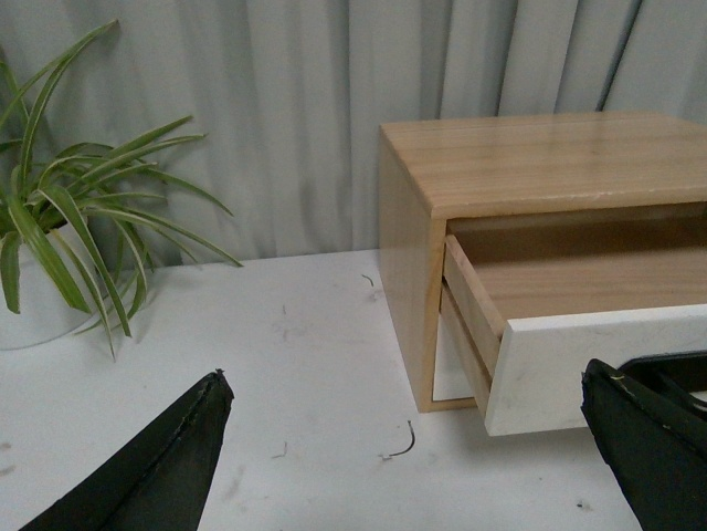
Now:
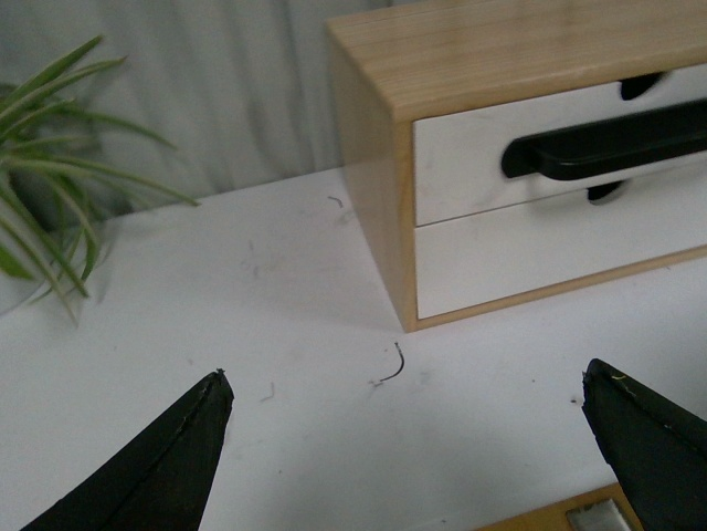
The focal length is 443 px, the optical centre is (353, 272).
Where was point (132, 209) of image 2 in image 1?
[181, 262]
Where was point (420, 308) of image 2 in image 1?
[435, 390]
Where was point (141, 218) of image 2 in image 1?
[189, 271]
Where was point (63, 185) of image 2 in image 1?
[129, 233]
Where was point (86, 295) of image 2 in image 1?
[128, 334]
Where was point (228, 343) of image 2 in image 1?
[249, 398]
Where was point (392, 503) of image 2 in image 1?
out of view
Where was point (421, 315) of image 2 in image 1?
[436, 397]
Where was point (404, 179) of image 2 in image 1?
[434, 268]
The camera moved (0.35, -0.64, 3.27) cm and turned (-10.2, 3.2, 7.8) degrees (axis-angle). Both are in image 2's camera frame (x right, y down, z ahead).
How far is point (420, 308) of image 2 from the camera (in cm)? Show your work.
Same point in image 1: (435, 390)
Lens distortion: small
Without the rotation = (435, 390) rotated by (10.2, -3.2, -7.8) degrees = (417, 298)
Disparity in y = 298 - 308 = -10 px
Pixels from centre = 298 - 272 = 26 px
Depth = (focal length * move down - pixels from centre * move ahead) / disparity = (443 * (-0.64) - 26 * 3.27) / (-10) = (-283.52 - 85.02) / (-10) = -368.54 / (-10) = 36.9 cm
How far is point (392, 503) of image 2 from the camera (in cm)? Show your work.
Same point in image 1: out of view, so can't triangulate
Depth ≈ 29.4 cm
